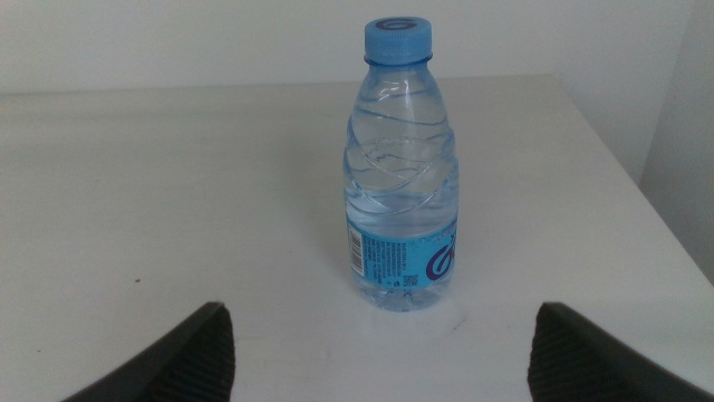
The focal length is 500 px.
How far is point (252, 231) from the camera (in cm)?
37.9
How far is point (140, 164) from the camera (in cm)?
46.8
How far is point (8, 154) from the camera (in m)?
0.494
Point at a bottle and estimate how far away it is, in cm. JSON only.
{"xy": [399, 165], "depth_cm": 25.1}
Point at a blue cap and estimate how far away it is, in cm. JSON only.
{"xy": [397, 35], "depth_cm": 22.3}
